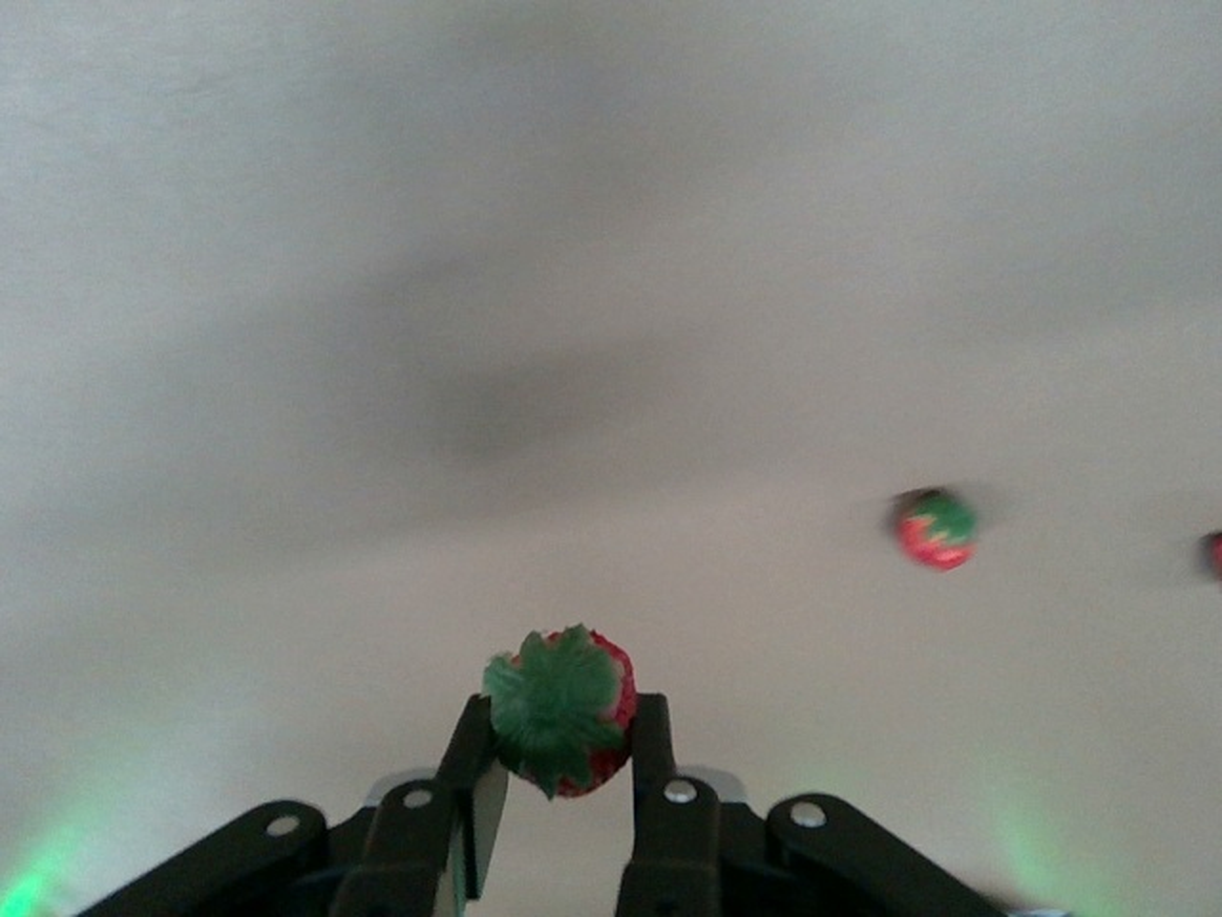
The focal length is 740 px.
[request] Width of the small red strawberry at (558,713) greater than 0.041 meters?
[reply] no
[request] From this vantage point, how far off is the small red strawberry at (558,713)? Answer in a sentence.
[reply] The small red strawberry at (558,713) is at a depth of 14.0 centimeters.
